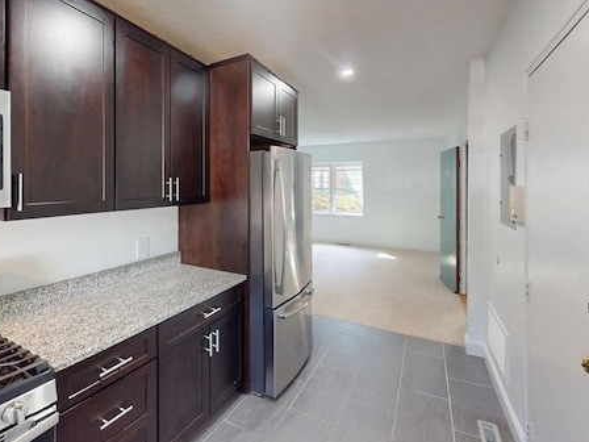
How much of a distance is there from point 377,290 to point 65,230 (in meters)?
4.32

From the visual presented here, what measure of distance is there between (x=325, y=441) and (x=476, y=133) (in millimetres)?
2752

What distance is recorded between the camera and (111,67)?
1588mm

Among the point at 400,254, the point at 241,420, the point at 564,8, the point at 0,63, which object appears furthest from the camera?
the point at 400,254

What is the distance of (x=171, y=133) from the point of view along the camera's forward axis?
2.01m

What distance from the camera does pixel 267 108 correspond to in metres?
2.50

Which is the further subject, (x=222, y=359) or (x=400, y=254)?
(x=400, y=254)

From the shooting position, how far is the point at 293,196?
2450 millimetres

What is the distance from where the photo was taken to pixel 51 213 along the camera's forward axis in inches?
52.0

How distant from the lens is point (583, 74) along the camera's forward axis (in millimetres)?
1261

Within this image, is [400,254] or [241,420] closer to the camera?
[241,420]

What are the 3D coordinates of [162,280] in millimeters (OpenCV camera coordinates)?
(-906, 408, 2099)

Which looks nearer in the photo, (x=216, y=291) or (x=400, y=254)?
(x=216, y=291)

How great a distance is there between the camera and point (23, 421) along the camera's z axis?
0.90m

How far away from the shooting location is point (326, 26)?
224 centimetres

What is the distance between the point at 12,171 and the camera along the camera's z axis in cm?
116

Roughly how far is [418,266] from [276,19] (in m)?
5.60

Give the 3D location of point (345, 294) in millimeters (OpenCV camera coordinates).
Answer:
(699, 1068, 4834)

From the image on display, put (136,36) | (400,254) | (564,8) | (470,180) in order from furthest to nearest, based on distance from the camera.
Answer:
(400,254) > (470,180) > (136,36) > (564,8)

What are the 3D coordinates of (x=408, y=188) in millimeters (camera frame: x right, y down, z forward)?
(2631, -757, 8128)

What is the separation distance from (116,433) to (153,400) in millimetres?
219

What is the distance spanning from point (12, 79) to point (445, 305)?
4.75 metres

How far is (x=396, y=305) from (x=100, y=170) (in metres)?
3.90
